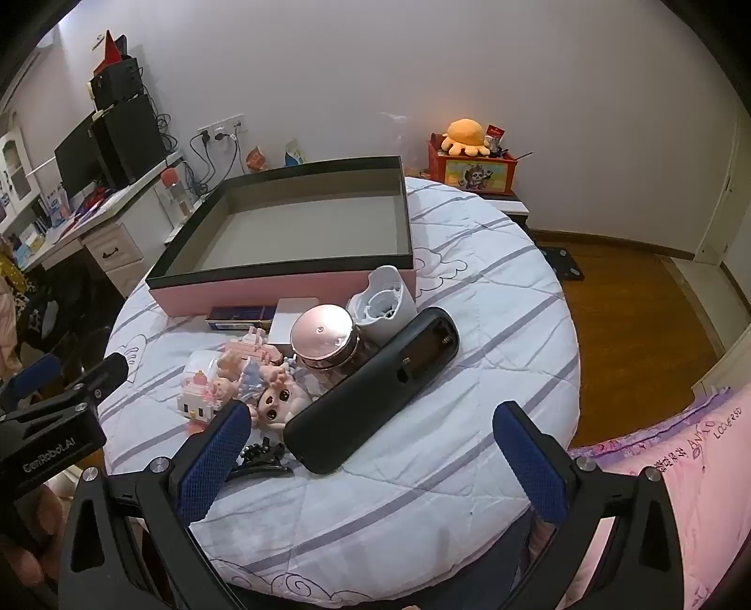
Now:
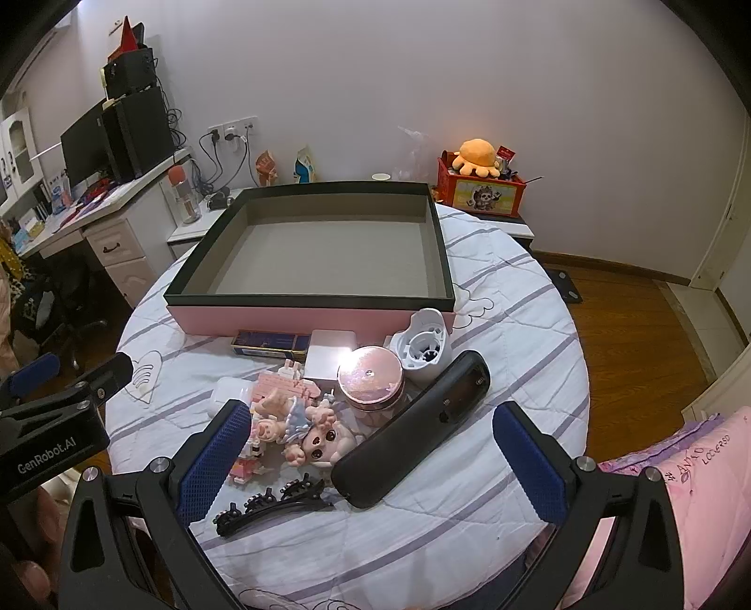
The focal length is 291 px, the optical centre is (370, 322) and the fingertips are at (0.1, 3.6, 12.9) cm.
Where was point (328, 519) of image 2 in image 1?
[286, 485]
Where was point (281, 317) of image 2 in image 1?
[249, 289]
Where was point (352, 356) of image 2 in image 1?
[304, 315]
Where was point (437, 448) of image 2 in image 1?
[400, 411]
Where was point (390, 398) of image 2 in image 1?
[339, 353]
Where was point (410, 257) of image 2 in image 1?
[380, 226]
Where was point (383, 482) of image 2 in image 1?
[340, 446]
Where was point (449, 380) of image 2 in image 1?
[408, 336]
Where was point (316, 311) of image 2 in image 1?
[281, 279]
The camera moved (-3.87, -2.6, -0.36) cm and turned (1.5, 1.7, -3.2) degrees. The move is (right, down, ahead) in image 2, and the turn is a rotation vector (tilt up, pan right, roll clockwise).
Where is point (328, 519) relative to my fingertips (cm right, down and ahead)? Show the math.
Match in image 1: (286, 485)
Lens distortion: too large to triangulate
Depth ~ 16.7 cm
Right of the camera ~ -2.9 cm
Down from the camera ~ 13.8 cm
From the fingertips = (right, down, depth) - fingertips = (-2.9, 13.8, 16.7) - (0.1, 3.6, 12.9) = (-3.0, 10.2, 3.8) cm
Between the fingers? no
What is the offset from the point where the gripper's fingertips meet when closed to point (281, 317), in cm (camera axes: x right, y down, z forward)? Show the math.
Match in image 1: (249, 289)
Lens distortion: too large to triangulate
Depth ~ 24.9 cm
Right of the camera ~ -7.9 cm
Down from the camera ~ -0.4 cm
From the fingertips = (right, down, depth) - fingertips = (-7.9, -0.4, 24.9) - (0.1, 3.6, 12.9) = (-8.0, -4.0, 12.0) cm
Between the fingers? no
